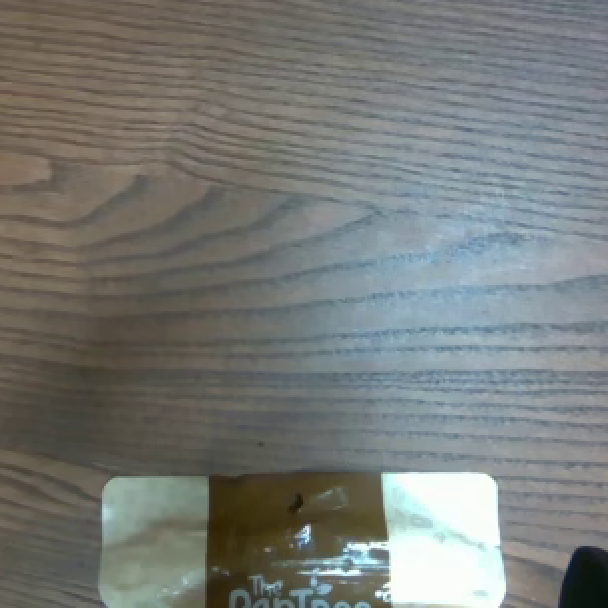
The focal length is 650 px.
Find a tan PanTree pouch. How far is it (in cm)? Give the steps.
Position in the image: (340, 554)
Edges: (101, 591), (502, 591)
Size in the image = 502 - 101 = 401 px
True size ~ 15.5 cm
Distance = focal length * true size / size in the image = 650 * 15.5 / 401 = 25.1 cm
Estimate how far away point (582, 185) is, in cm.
24.4
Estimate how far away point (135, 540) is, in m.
0.265
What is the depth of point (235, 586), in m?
0.248
